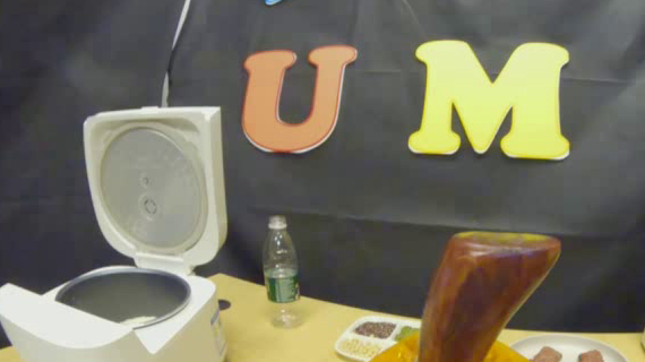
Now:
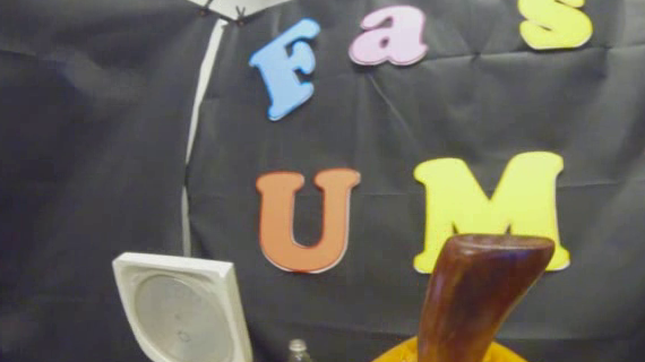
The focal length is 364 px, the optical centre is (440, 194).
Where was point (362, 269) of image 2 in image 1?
[352, 148]
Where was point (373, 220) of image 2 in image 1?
[368, 96]
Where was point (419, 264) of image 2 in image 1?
[413, 143]
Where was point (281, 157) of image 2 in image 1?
[274, 36]
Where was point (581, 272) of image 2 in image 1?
[581, 164]
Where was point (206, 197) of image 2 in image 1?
[188, 80]
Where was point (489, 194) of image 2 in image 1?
[492, 76]
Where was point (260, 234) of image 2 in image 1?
[244, 113]
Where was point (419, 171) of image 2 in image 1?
[421, 51]
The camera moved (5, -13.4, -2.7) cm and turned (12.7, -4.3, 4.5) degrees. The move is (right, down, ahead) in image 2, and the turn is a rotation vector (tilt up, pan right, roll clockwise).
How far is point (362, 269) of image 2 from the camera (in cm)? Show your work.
Match in image 1: (352, 148)
Lens distortion: too large to triangulate
Depth by eye ≈ 92.0 cm
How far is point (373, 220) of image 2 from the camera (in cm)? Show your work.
Match in image 1: (368, 96)
Lens distortion: too large to triangulate
Depth by eye ≈ 94.3 cm
